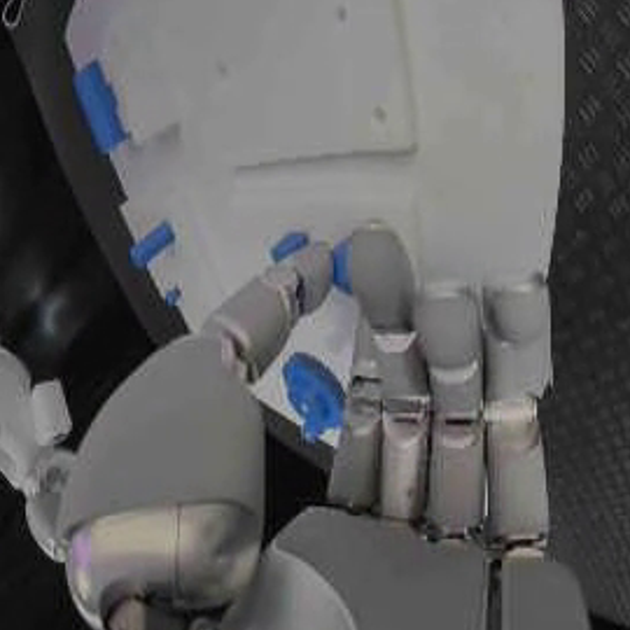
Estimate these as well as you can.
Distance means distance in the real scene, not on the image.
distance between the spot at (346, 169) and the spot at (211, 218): 12 cm
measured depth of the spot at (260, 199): 17 cm
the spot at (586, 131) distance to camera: 7 cm
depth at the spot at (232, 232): 21 cm
